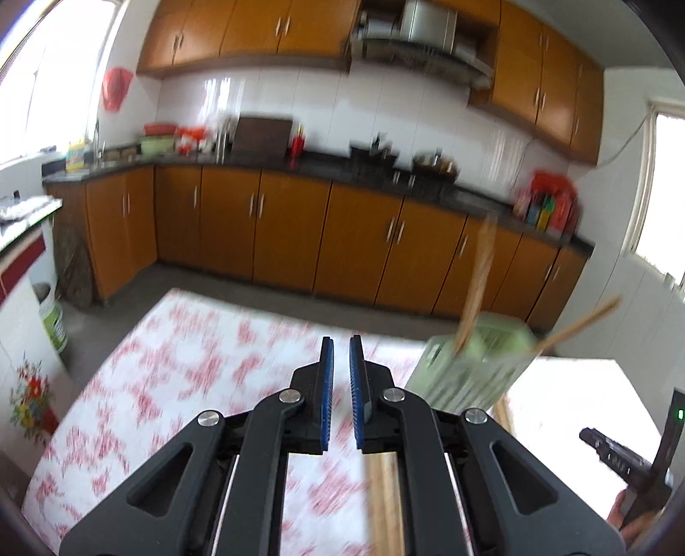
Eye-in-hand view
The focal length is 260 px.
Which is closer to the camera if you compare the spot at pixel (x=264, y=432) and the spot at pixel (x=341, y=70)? the spot at pixel (x=264, y=432)
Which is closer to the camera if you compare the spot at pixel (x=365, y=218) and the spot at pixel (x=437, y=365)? the spot at pixel (x=437, y=365)
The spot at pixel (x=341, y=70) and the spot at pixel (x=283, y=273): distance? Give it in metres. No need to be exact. roughly 1.4 m
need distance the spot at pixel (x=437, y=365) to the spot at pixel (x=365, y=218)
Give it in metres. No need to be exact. roughly 1.2 m
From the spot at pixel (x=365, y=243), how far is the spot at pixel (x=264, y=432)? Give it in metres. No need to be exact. roughly 1.4 m
